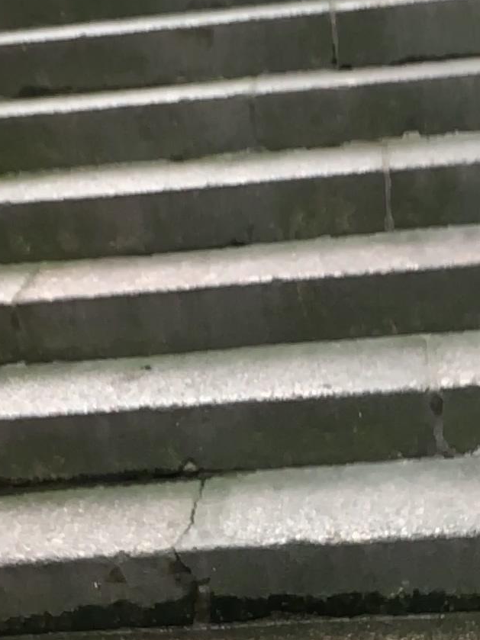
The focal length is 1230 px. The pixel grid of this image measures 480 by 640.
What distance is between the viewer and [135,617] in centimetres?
229

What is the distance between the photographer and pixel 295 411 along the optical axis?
2.49m

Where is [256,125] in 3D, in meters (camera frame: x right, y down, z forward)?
(0.04, -0.51, 3.21)

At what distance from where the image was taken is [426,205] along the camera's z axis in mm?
2899

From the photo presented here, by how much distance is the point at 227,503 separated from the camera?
237 centimetres

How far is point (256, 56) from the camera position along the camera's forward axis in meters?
3.45

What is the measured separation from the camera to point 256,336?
2705 mm

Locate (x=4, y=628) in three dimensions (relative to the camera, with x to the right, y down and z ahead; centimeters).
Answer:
(-44, 58, 231)

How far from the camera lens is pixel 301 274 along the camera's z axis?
9.07 ft

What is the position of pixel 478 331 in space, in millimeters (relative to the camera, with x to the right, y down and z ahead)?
(514, 25, 2627)

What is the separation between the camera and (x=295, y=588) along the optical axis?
226 cm

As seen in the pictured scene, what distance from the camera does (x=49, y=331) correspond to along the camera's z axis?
2784mm
